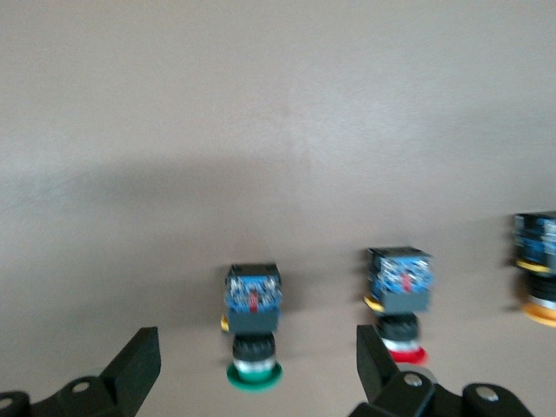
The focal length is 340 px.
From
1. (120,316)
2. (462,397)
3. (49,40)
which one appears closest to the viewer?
(462,397)

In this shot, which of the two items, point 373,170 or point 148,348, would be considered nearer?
point 148,348

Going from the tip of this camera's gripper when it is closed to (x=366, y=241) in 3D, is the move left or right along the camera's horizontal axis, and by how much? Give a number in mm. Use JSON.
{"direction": "right", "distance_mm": 73}

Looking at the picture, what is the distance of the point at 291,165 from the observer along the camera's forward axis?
0.754 feet

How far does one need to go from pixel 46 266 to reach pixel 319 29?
244 mm

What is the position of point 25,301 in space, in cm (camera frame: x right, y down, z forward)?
(-17.8, 6.4, 23.2)

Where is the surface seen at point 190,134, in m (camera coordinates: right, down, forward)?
(-0.059, -0.050, 0.223)

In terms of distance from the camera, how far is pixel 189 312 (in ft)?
0.793

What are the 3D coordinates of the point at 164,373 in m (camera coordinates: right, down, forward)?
(-0.086, 0.122, 0.247)

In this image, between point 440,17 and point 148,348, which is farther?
point 440,17

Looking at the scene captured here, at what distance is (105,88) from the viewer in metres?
0.215

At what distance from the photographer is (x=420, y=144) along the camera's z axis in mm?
233

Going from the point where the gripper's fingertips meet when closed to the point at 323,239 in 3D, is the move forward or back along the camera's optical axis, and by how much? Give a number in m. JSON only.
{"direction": "forward", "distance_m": 0.075}

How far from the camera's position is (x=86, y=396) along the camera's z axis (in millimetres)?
98

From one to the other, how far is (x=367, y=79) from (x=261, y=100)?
73 millimetres

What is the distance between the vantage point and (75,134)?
0.218 m

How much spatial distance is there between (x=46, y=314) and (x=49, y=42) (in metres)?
0.182

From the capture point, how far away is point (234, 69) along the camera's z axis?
0.218 meters

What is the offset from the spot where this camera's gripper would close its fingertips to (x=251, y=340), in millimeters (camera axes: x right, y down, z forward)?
(-8, 27, 59)

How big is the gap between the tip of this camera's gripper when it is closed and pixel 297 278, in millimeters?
83

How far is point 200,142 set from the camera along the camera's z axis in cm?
22.4

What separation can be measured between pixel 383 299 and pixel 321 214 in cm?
7.0

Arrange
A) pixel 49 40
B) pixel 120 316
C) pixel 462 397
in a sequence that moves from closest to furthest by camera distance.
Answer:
pixel 462 397
pixel 49 40
pixel 120 316

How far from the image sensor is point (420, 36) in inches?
8.73

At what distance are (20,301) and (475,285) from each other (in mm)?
329

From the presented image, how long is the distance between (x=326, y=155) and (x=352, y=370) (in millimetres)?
164

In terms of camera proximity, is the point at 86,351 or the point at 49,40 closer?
the point at 49,40
